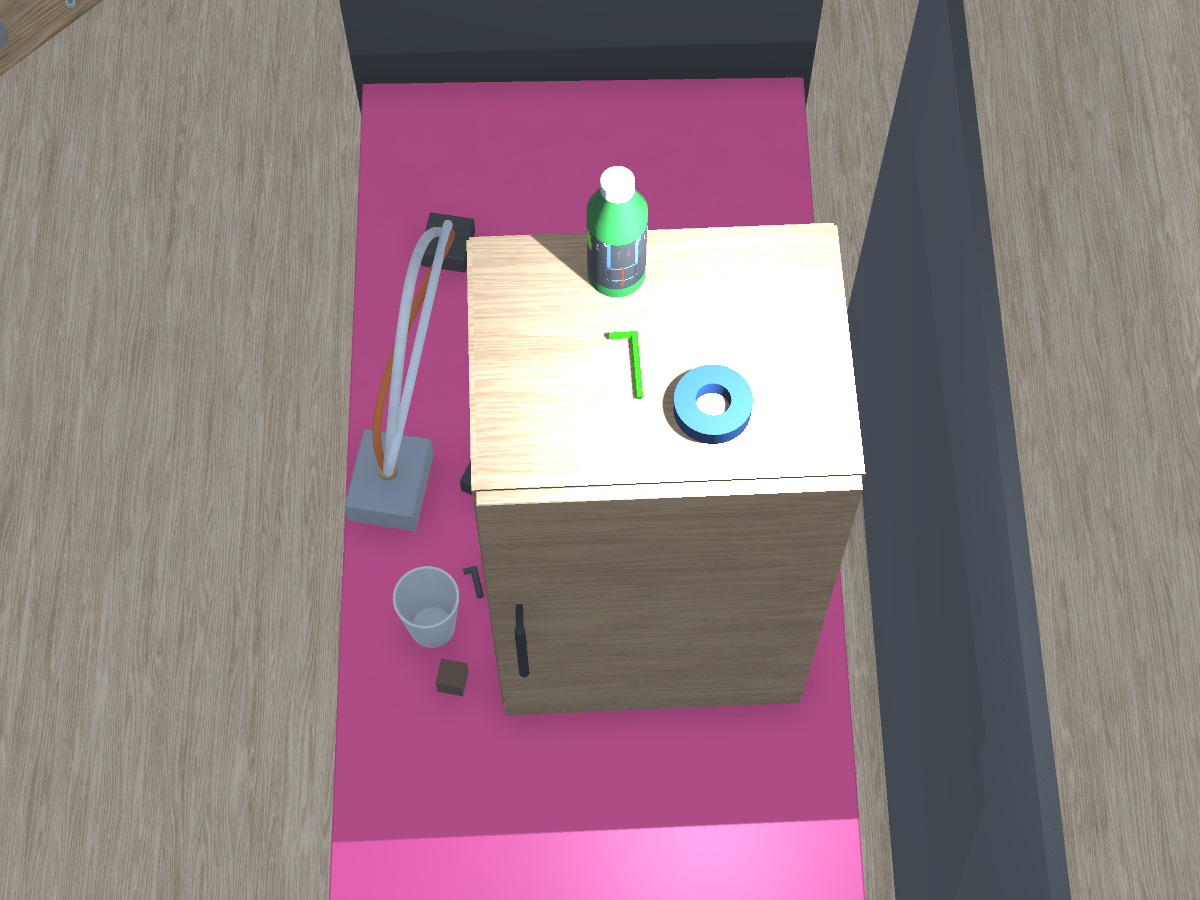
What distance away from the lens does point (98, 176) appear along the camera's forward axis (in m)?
3.414

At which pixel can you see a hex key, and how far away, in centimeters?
(475, 580), 234.6 centimeters

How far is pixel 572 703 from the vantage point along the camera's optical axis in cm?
224.9

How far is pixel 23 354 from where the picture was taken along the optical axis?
3264 mm

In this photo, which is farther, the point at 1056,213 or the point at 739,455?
the point at 1056,213

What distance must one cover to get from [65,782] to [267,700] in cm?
32.2

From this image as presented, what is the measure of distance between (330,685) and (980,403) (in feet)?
4.084

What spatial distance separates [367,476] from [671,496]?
715mm

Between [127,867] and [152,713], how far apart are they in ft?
0.778

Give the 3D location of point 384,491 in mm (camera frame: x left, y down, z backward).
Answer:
(259, 50, -2352)

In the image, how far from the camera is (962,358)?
2300 millimetres

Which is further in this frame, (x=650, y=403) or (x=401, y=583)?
(x=401, y=583)

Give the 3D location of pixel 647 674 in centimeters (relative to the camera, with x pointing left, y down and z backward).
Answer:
(-5.3, 24.8, -216.8)

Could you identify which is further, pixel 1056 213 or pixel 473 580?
pixel 1056 213

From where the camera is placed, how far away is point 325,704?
300.4 centimetres

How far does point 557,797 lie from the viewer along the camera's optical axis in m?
2.240

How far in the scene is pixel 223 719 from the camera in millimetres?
2994

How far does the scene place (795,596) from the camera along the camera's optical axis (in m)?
1.970
